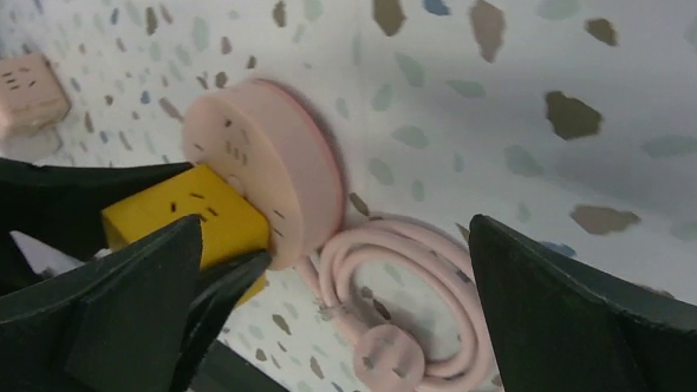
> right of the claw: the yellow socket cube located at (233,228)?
no
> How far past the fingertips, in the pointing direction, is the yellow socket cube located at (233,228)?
About 3.9 cm.
